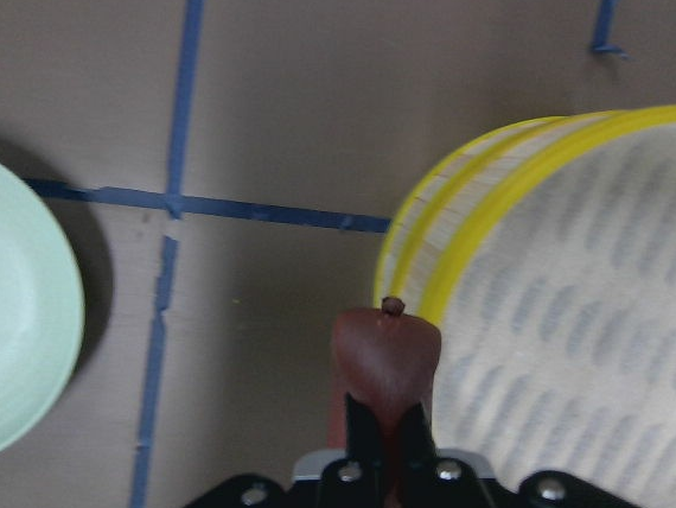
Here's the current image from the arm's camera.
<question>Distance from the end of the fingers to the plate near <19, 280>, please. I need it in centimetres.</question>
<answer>Approximately 26.4 cm.</answer>
